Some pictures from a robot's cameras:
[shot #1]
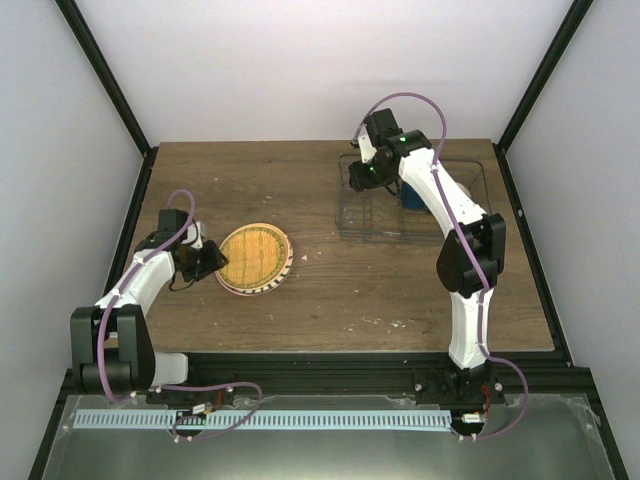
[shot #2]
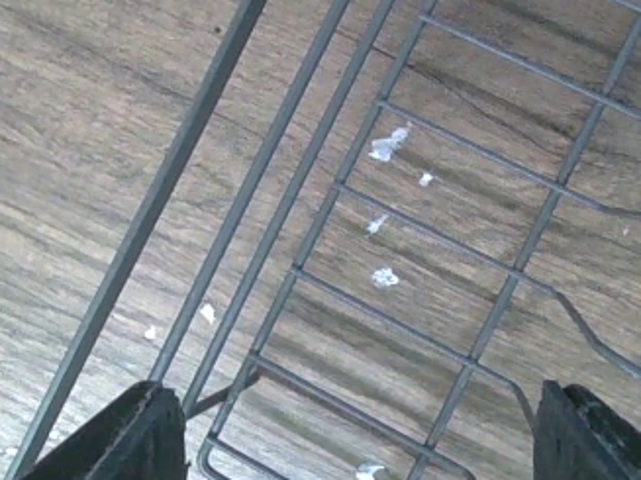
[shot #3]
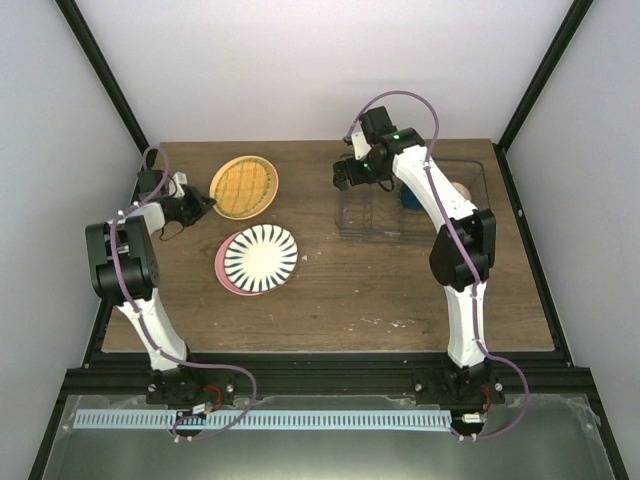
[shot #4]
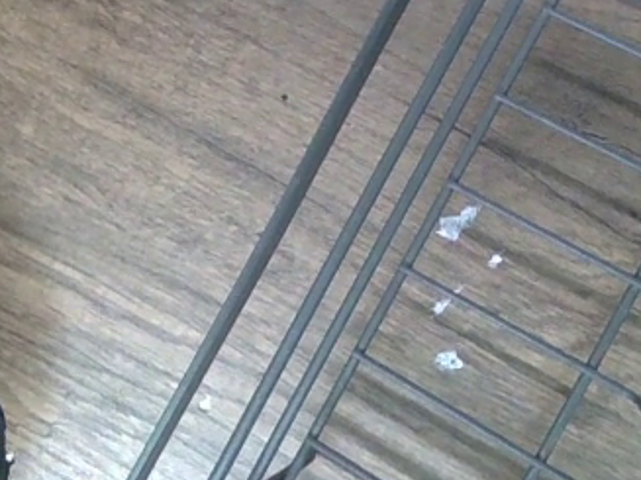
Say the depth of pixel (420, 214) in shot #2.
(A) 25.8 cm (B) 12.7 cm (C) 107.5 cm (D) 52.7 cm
A

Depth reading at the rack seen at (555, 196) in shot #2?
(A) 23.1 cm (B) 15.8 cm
A

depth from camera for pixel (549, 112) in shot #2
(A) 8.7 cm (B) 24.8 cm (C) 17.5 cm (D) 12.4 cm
B

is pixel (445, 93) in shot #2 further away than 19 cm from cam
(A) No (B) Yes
B

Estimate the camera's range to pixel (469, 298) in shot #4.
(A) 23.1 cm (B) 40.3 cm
A

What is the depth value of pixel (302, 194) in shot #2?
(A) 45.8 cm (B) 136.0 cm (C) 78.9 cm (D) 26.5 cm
D

